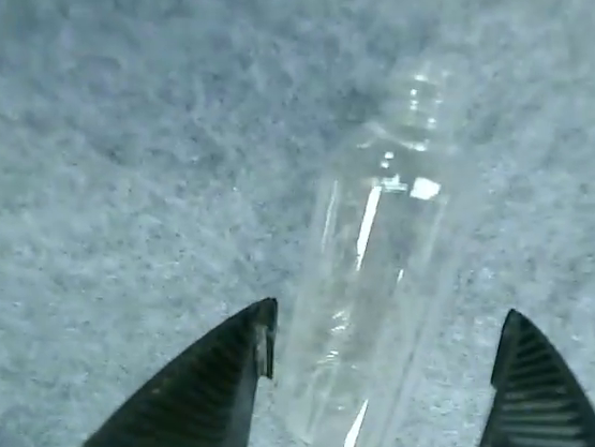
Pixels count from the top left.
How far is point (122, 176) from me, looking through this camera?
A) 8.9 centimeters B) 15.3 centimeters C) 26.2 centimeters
B) 15.3 centimeters
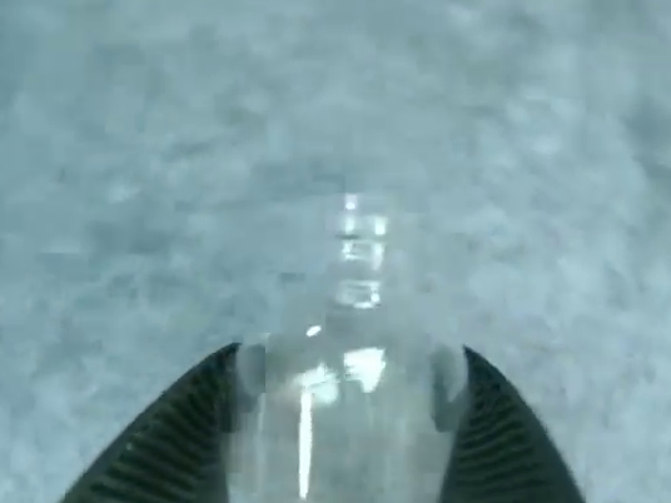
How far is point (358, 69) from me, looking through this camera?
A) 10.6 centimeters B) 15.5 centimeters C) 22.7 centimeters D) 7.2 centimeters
A) 10.6 centimeters
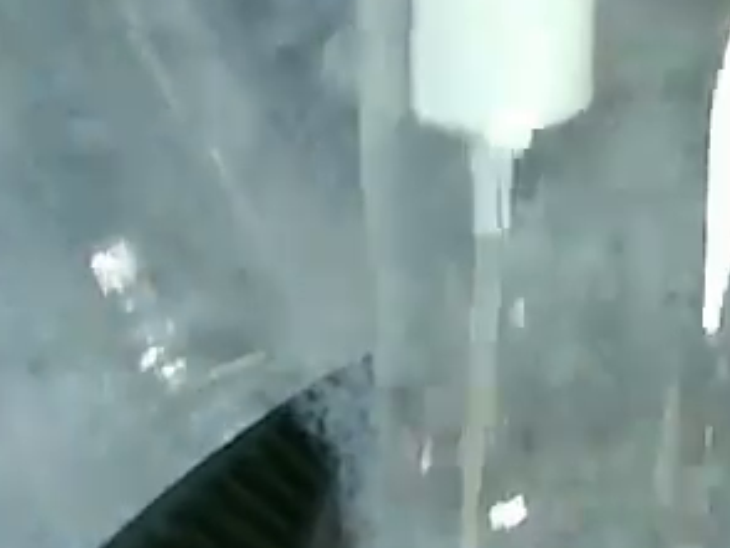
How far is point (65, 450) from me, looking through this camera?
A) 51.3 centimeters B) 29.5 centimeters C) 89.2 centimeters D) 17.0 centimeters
D) 17.0 centimeters
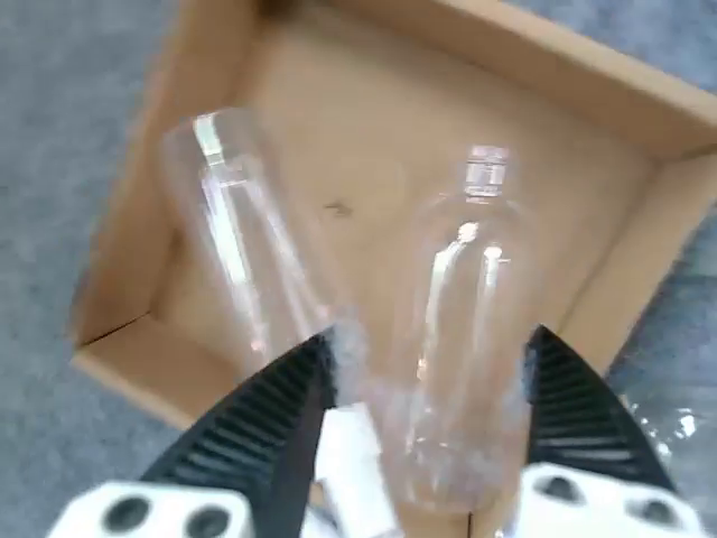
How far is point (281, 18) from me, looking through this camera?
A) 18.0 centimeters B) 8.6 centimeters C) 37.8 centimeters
A) 18.0 centimeters
